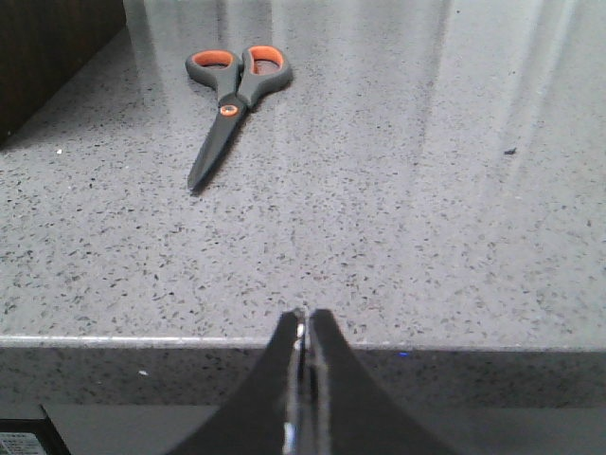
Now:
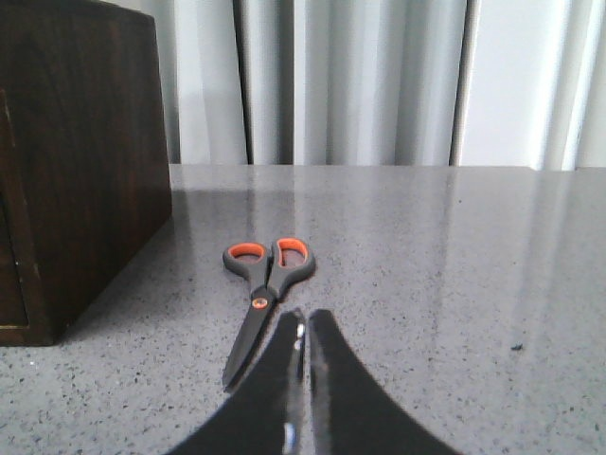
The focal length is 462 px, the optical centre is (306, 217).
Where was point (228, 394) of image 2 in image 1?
[195, 198]
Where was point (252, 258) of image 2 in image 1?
[220, 67]
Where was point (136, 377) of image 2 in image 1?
[91, 183]
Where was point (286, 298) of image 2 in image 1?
[259, 107]
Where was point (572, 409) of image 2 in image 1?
[564, 207]
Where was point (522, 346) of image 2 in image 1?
[515, 150]
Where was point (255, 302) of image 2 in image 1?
[223, 109]
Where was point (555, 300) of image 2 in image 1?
[555, 108]
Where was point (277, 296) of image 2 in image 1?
[249, 104]
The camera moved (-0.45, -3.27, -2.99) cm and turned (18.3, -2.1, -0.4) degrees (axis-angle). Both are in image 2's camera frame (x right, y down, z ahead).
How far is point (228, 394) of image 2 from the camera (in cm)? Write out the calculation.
Match in image 1: (195, 198)
Lens distortion: small
Without the rotation = (195, 198) rotated by (-18.3, 2.1, 0.4) degrees = (209, 348)
Shift in y = 348 - 394 = -46 px
Pixels from centre = 348 - 217 = 131 px
Depth = (focal length * move down - pixels from centre * move ahead) / shift = (462 * (-3.27) - 131 * (-2.99)) / (-46) = (-1510.74 - (-391.69)) / (-46) = -1119.05 / (-46) = 24.3 cm
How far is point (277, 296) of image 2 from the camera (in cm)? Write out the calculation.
Match in image 1: (249, 104)
Lens distortion: small
Without the rotation = (249, 104) rotated by (-18.3, 2.1, 0.4) degrees = (268, 254)
Shift in y = 254 - 296 = -42 px
Pixels from centre = 254 - 217 = 37 px
Depth = (focal length * move down - pixels from centre * move ahead) / shift = (462 * (-3.27) - 37 * (-2.99)) / (-42) = (-1510.74 - (-110.63)) / (-42) = -1400.11 / (-42) = 33.3 cm
